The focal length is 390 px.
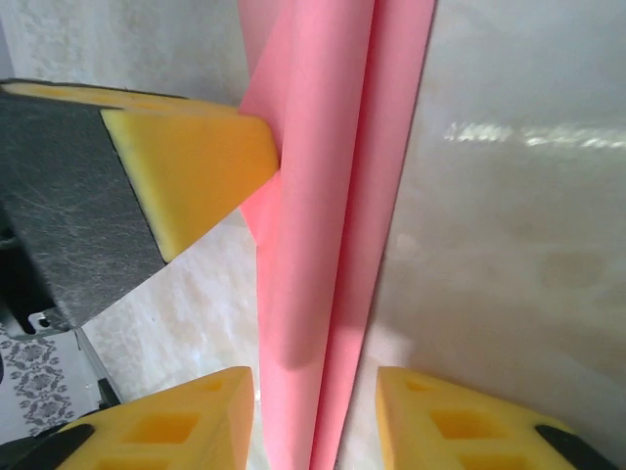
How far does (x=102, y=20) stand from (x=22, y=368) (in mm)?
646

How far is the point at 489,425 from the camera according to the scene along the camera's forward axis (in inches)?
2.67

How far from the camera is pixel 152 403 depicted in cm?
7.1

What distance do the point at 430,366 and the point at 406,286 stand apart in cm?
1.9

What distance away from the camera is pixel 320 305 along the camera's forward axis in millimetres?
96

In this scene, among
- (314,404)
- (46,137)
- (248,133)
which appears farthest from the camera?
(314,404)

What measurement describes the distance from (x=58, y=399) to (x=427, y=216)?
792 millimetres

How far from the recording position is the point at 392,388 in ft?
0.260

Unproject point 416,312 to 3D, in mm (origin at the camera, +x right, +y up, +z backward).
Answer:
(23, -17, -86)

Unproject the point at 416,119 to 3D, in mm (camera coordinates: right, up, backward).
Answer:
(20, 24, -76)

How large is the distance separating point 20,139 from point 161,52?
0.368ft

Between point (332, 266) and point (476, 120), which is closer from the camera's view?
point (476, 120)

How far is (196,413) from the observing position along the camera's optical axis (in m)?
0.068

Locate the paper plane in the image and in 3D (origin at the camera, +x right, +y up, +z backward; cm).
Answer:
(323, 196), at (0.2, 0.9, -8.4)

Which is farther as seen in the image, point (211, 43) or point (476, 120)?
point (211, 43)

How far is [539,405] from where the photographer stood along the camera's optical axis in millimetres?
70

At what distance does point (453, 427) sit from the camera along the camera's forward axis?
71 mm

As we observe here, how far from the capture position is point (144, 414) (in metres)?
0.069
